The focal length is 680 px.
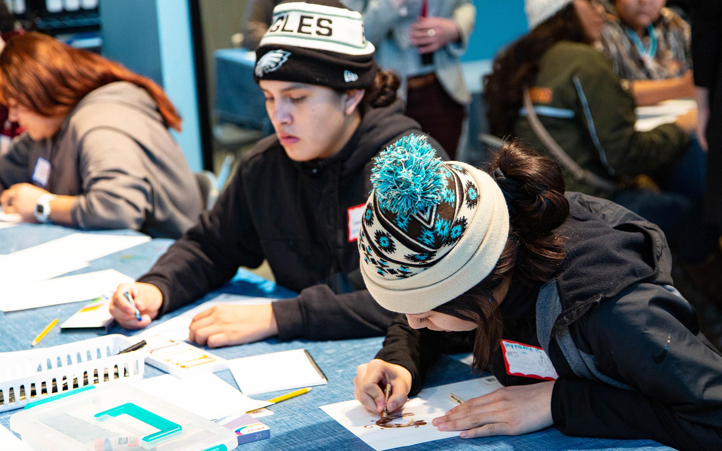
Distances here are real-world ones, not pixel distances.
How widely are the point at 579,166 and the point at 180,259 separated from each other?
1.75m

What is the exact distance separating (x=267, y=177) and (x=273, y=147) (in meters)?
0.08

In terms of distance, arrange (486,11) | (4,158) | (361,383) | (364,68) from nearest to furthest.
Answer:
(361,383)
(364,68)
(4,158)
(486,11)

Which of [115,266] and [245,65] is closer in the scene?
[115,266]

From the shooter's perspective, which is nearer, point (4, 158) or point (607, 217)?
point (607, 217)

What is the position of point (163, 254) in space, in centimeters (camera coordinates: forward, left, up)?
(182, 52, -8)

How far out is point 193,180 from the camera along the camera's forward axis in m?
2.56

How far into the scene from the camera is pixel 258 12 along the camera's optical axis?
3312 millimetres

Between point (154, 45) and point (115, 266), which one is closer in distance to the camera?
point (115, 266)

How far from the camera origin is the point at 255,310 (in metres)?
1.48

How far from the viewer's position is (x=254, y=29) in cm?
332

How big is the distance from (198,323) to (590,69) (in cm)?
191

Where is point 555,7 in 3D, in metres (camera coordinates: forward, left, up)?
(2.84, -0.81, 0.91)

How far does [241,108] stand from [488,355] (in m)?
3.62

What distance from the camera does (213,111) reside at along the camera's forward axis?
441cm

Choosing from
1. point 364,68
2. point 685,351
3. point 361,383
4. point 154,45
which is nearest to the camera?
point 685,351

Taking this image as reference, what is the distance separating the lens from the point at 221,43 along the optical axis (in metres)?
4.32

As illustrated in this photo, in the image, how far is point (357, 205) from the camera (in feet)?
5.32

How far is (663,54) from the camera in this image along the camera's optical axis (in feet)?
11.5

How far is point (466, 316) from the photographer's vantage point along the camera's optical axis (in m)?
1.04

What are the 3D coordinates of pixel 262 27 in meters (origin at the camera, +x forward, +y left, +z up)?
(3.24, 0.46, 0.94)

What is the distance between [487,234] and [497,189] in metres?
0.09

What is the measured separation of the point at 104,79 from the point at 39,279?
1006 millimetres
